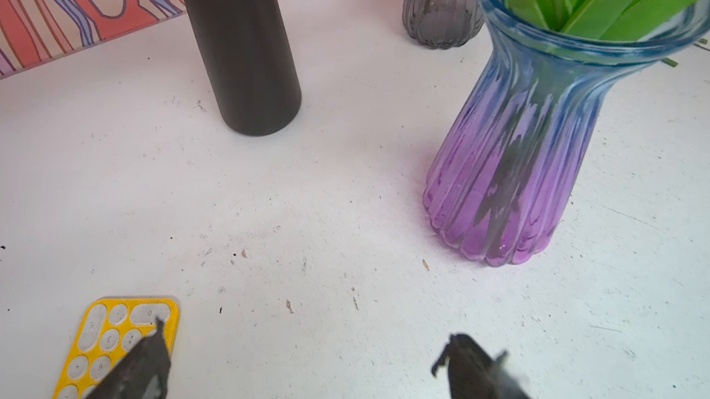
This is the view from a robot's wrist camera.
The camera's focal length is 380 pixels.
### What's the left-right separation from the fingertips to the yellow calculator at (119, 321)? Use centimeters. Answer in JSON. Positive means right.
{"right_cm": -15.8}

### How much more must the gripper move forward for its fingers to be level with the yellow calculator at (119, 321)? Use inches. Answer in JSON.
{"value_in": 6.6}

